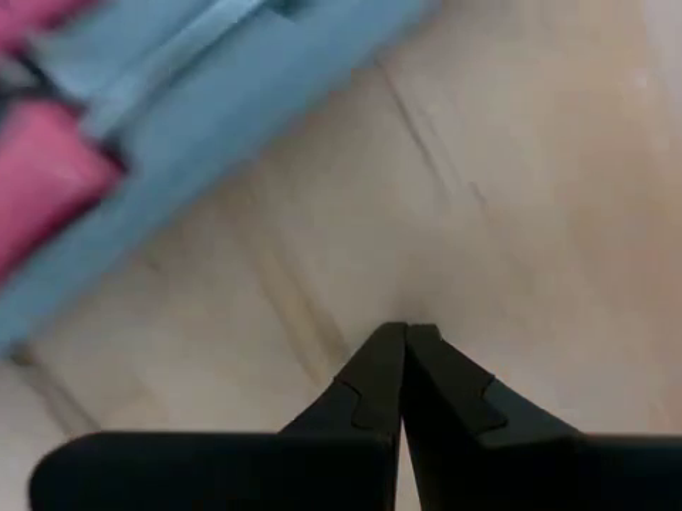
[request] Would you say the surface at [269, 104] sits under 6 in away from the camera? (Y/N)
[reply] Y
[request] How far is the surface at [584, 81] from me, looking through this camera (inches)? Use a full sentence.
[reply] The surface at [584, 81] has a depth from the camera of 3.4 in.
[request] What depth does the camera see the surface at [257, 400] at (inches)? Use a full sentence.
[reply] Measured from the camera, the surface at [257, 400] is 3.9 in away.
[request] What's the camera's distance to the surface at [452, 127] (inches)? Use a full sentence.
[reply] The surface at [452, 127] sits 3.4 in from the camera.
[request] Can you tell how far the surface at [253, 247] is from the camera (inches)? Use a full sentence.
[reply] Measured from the camera, the surface at [253, 247] is 3.6 in away.
